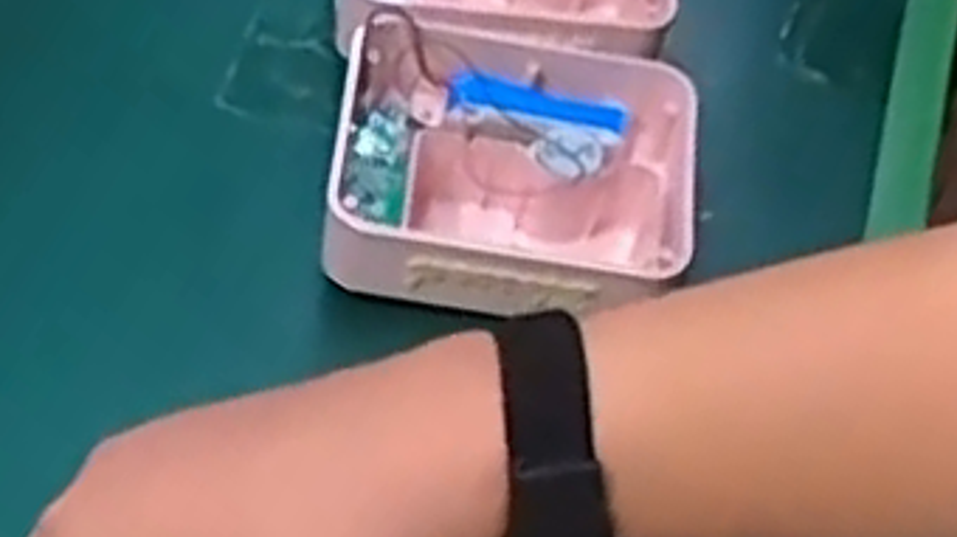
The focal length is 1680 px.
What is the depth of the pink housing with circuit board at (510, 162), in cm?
61.0
